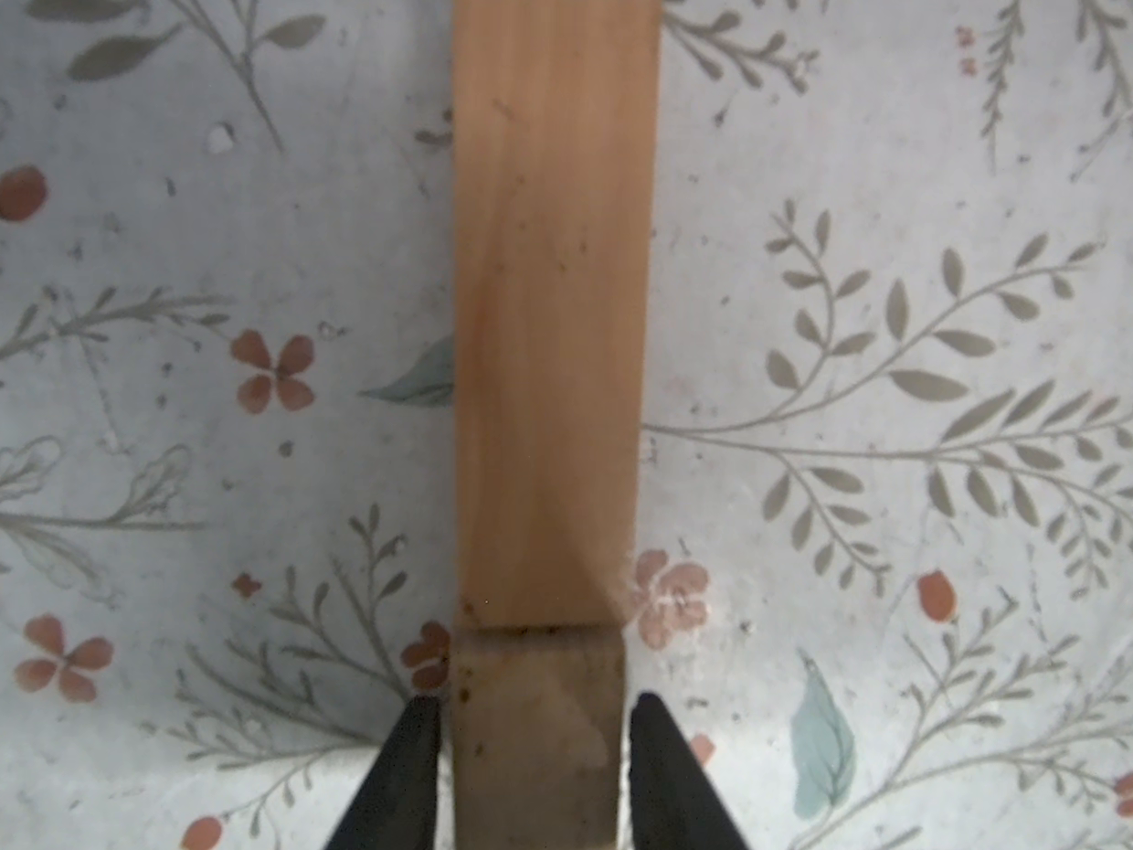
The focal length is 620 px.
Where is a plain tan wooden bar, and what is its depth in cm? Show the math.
Position in the image: (536, 790)
Edges: (454, 778), (620, 778)
Span in the image = 620 - 454 = 166 px
True span: about 2.3 cm
Depth = focal length * true span / span in the image = 620 * 2.3 / 166 = 8.6 cm
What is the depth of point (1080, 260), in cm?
9.3
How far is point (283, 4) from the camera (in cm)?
7.8
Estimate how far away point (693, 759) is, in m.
0.079
